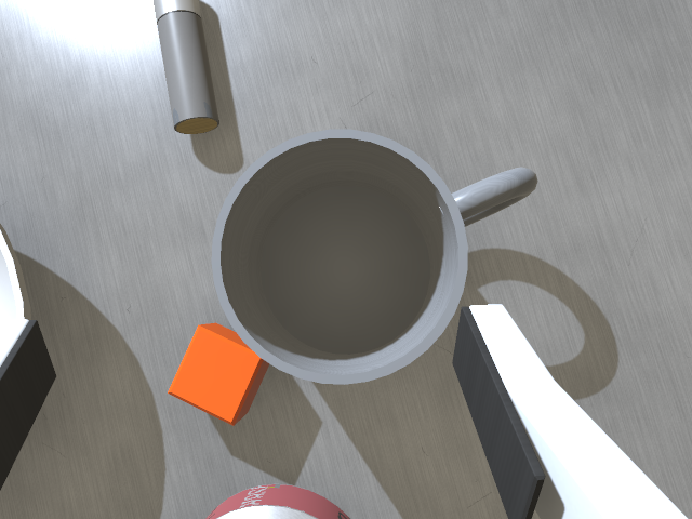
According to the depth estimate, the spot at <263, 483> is 25.1 cm from the camera.
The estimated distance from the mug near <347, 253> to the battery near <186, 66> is 11.1 cm.
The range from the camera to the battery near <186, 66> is 24.6 cm.
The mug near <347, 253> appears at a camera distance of 25.4 cm.
